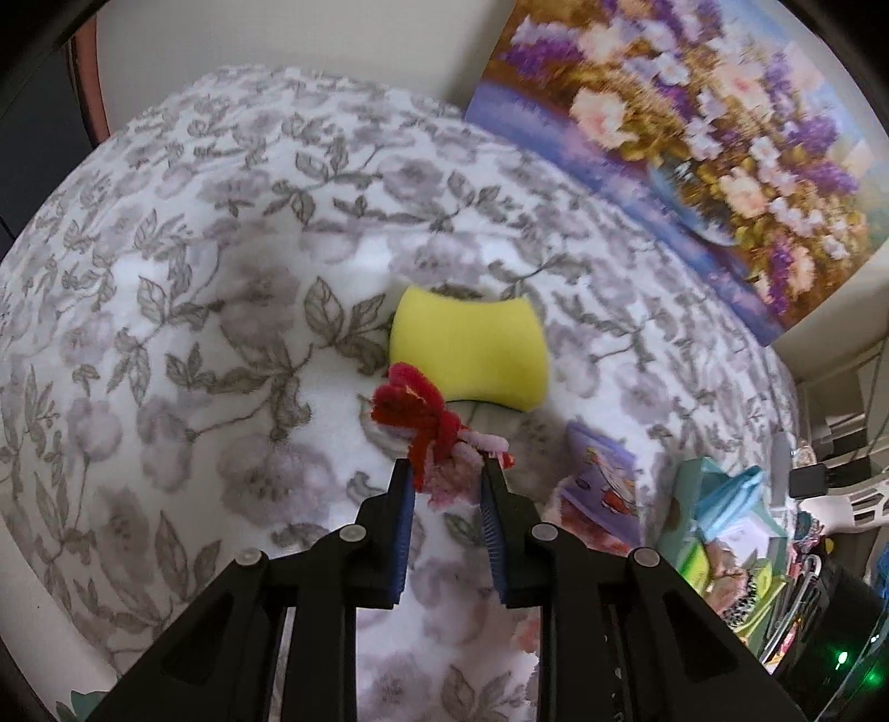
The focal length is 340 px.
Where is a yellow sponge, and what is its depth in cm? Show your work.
Position in the image: (477, 349)
Edges: (464, 399), (475, 301)
Span in pixels = √((475 - 464)² + (399 - 301)²) = 99 px
Real span ≈ 5.9 cm
Depth = focal length × real span / span in pixels = 340 × 5.9 / 99 = 20.3 cm
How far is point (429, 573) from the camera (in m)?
0.178
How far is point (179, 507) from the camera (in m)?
0.150
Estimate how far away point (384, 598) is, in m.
0.066
